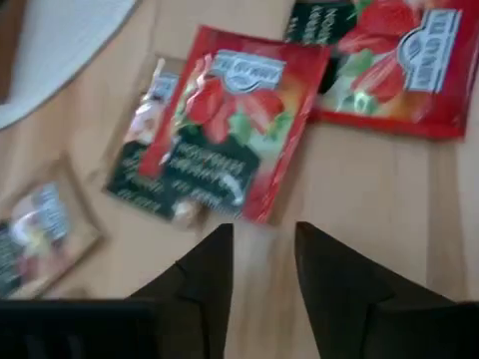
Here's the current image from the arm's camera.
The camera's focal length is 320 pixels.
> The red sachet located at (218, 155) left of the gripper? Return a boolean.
True
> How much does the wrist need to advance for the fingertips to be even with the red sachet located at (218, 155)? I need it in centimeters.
4.0 cm
